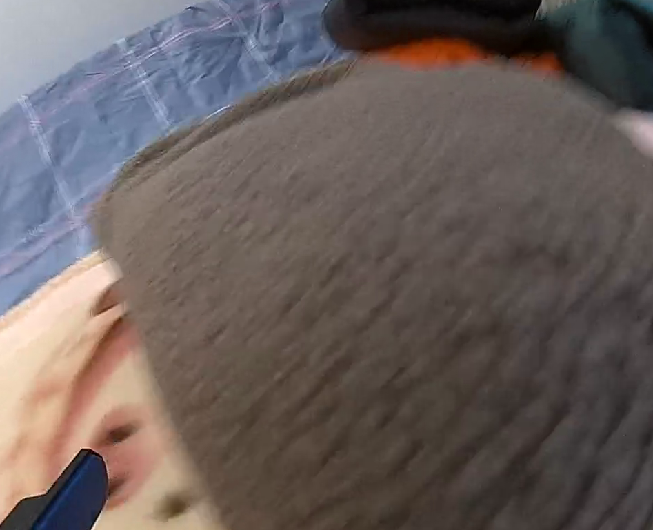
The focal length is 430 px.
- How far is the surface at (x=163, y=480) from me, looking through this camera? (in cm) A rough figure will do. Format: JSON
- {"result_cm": 17}
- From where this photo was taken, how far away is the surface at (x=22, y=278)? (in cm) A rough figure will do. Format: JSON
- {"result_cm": 77}
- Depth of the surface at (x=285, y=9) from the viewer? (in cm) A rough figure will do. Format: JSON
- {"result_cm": 106}
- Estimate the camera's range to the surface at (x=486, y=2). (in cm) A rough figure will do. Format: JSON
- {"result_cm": 35}
